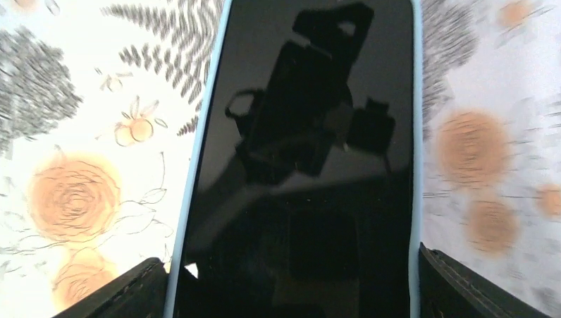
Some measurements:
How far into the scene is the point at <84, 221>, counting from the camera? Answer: approximately 0.138 m
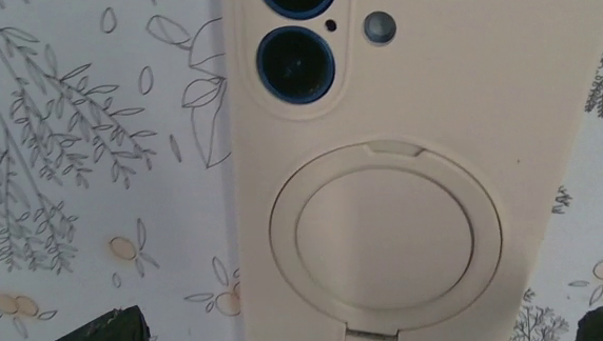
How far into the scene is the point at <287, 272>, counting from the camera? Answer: approximately 0.129 m
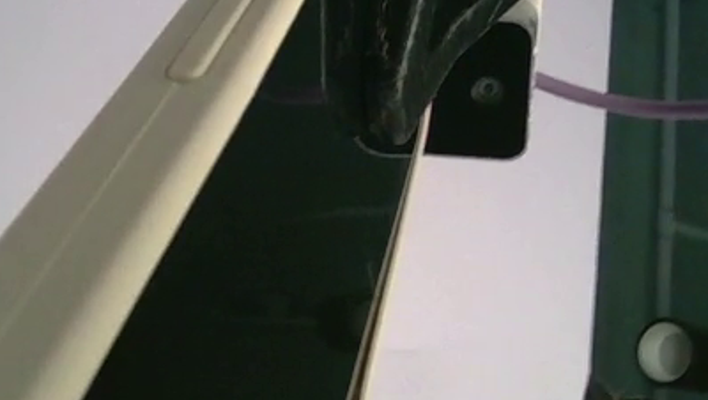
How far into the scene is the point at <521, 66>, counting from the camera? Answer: approximately 0.207 m
